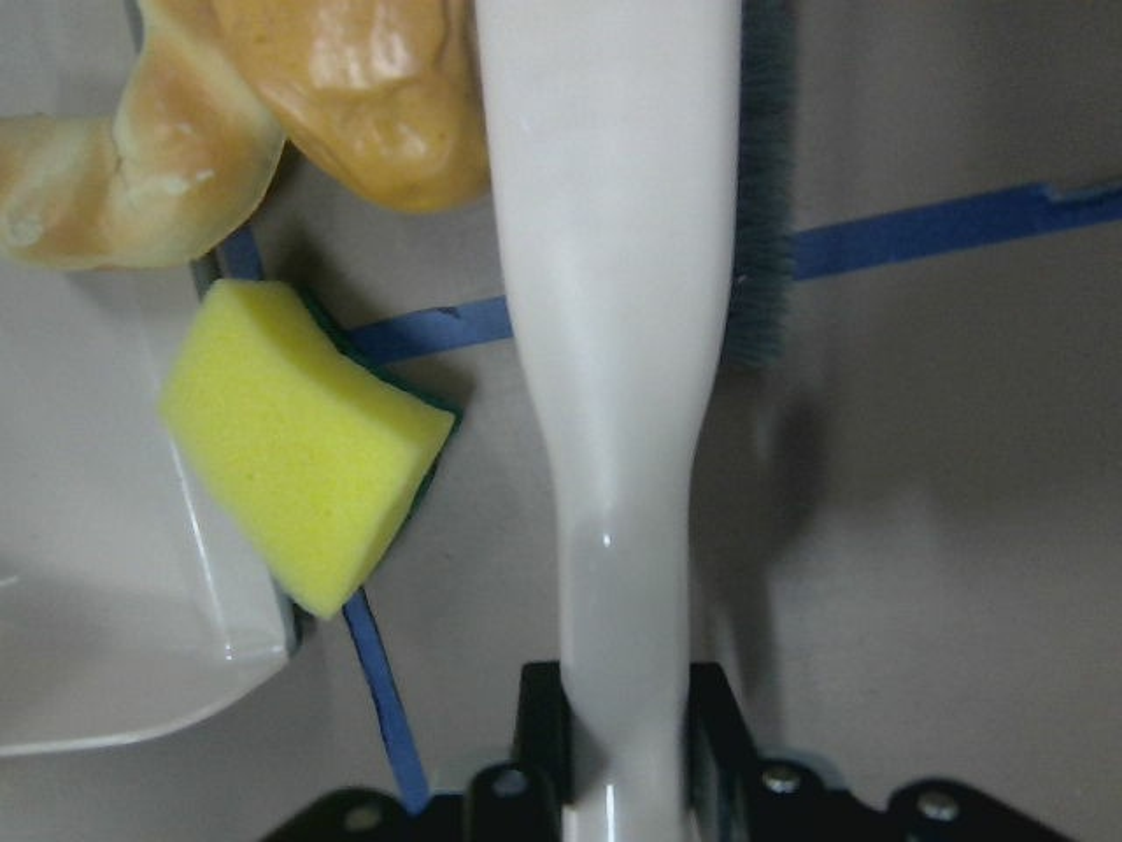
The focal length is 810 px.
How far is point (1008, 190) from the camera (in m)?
0.151
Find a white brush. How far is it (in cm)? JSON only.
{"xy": [609, 95], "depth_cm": 12.5}
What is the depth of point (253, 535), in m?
0.193
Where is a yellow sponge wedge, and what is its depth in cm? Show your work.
Location: (312, 451)
Edge pixels: (179, 354), (398, 527)
Span in the image = √((398 − 179)² + (527 − 354)²) = 279 px
Physical span ≈ 6.4 cm
Distance from the camera = focal length × physical span ÷ span in the image = 810 × 6.4 ÷ 279 = 18.6 cm
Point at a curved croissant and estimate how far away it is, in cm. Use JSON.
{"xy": [142, 185], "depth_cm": 16.0}
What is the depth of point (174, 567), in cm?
22.6
